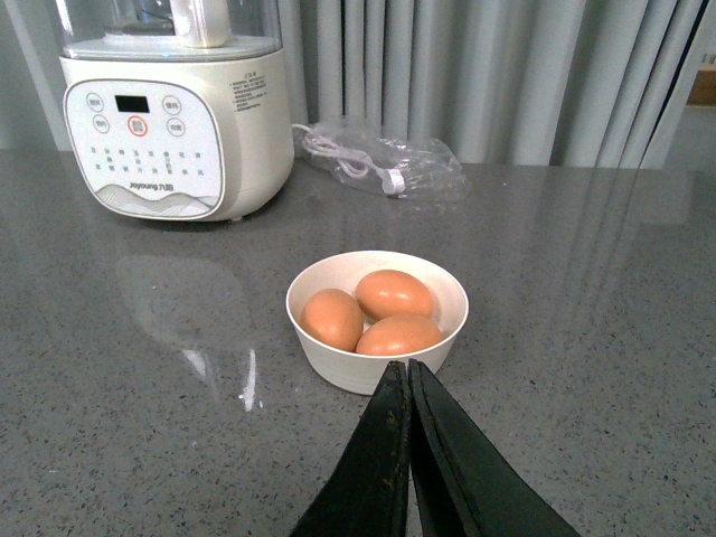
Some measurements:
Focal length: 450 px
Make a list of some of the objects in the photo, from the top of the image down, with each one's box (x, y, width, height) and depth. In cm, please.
white blender: [56, 0, 237, 220], 38.9 cm
clear plastic bag: [293, 117, 175, 84], 59.7 cm
white power cord: [292, 124, 113, 71], 59.4 cm
white bowl: [286, 251, 183, 144], 26.0 cm
brown egg: [356, 270, 78, 50], 31.6 cm
brown egg: [299, 289, 65, 62], 28.4 cm
brown egg: [356, 314, 87, 42], 26.5 cm

